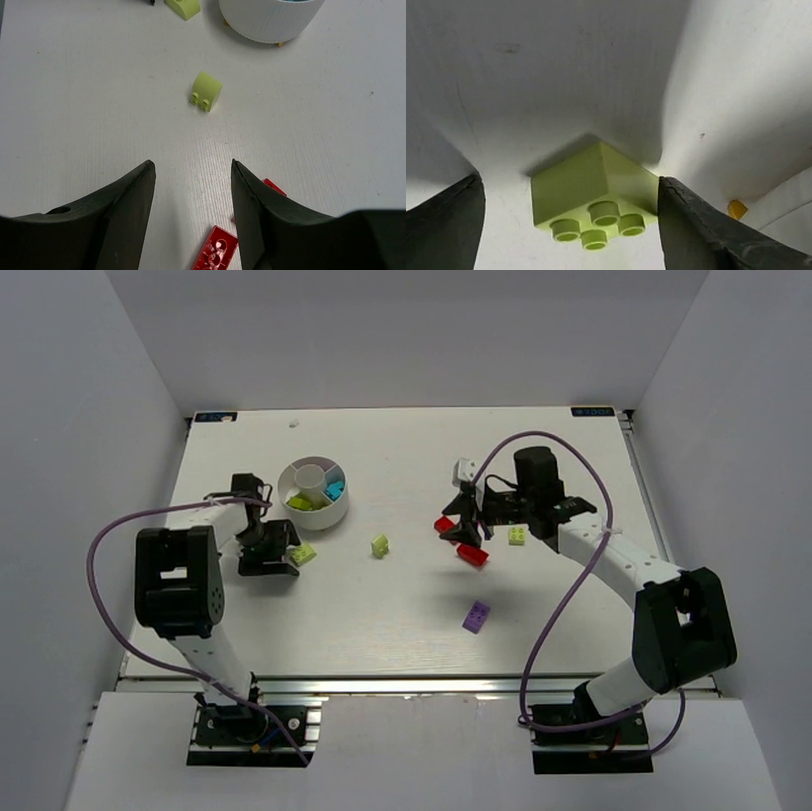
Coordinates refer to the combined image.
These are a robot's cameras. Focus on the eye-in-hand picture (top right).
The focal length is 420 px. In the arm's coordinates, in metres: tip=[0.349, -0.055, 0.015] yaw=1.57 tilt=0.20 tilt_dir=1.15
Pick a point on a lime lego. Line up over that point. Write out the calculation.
Lime lego: pixel (590, 192)
Spot straight below the gripper: (569, 184)
Error right in the image: about 0.006 m
Error up in the image: about 0.013 m
Image right, in the arm's axes = (cos(yaw), sin(yaw)) = (cos(1.57), sin(1.57)) = (0.001, 1.000)
Image up, in the arm's axes = (-sin(yaw), cos(yaw)) = (-1.000, 0.001)
Move = error right * image right + error up * image up = 0.006 * (0.001, 1.000) + 0.013 * (-1.000, 0.001) = (-0.013, 0.006) m
New position = tip + move = (0.349, -0.055) + (-0.013, 0.006) = (0.336, -0.049) m
Distance to move = sqrt((-0.013)^2 + 0.006^2) = 0.014 m
Lined up before the move (within 0.02 m)? 0.014 < 0.02, so yes
